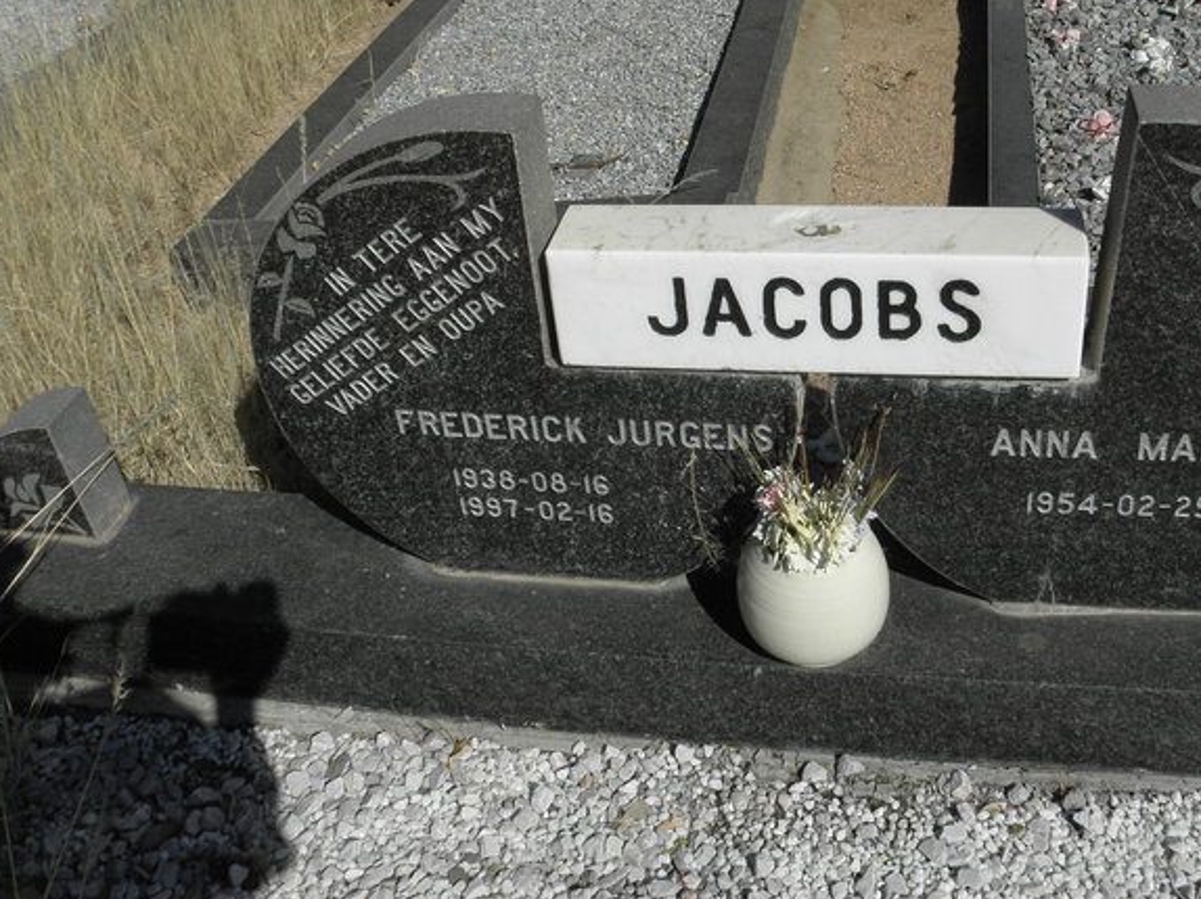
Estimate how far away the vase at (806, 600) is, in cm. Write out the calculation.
Endpoints: (736, 597), (890, 597)
True span ≈ 16.4 cm
Apparent span = 890 − 736 = 154 px
Focal length ≈ 1260 px
Depth = focal length × true span ÷ apparent span = 1260 × 16.4 ÷ 154 = 134.2 cm
